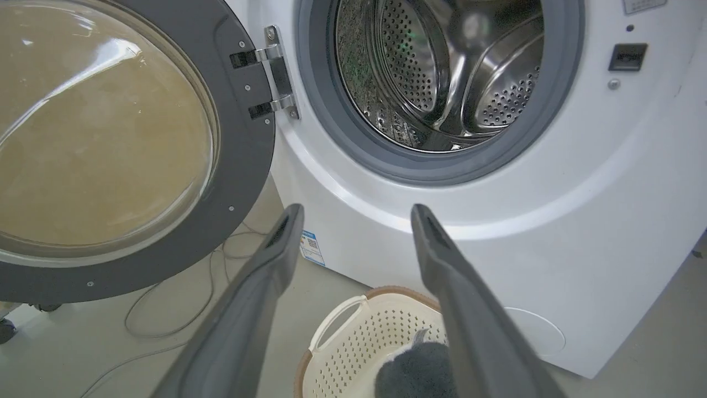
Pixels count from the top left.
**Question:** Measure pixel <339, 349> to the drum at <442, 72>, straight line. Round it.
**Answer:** 25 inches.

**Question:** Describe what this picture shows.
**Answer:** A two-fingered gripper points down at a cream basket holding a dark grey fluffy item, in front of a white washing machine with its round door open.

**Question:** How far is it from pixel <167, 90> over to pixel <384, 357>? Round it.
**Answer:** 22 inches.

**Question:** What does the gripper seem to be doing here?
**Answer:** Loading or unloading laundry.

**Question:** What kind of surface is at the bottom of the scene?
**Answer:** It is a plain, light grey floor.

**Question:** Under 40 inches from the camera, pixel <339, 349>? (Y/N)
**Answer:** Y.

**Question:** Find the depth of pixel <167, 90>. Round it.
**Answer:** 14 inches.

